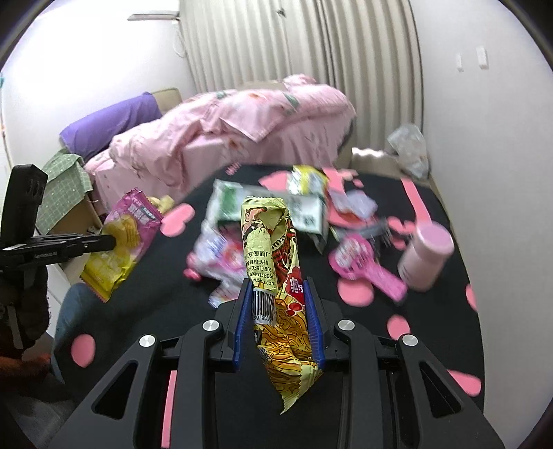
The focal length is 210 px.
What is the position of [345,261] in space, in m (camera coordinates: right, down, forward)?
(0.079, 0.033, 0.237)

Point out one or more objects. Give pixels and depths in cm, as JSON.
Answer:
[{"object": "noodle packet", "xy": [273, 249], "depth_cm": 13.6}]

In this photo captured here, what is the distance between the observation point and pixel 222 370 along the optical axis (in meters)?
0.064

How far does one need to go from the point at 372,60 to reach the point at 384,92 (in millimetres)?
348

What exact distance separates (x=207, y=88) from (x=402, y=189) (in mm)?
2834

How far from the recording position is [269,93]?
0.504 m

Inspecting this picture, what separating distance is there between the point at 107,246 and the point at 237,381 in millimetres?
195

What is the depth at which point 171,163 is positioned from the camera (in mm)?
658

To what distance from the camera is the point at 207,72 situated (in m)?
2.071

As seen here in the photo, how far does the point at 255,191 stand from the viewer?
0.927 ft

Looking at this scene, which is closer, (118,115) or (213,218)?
(213,218)

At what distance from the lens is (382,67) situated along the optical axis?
4.588 feet

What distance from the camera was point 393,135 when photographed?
4.849ft

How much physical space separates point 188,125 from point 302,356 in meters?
0.756

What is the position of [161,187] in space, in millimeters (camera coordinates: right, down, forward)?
(-502, -195, 824)

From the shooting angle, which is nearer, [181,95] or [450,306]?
[450,306]

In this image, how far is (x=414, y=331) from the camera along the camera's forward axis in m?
0.173
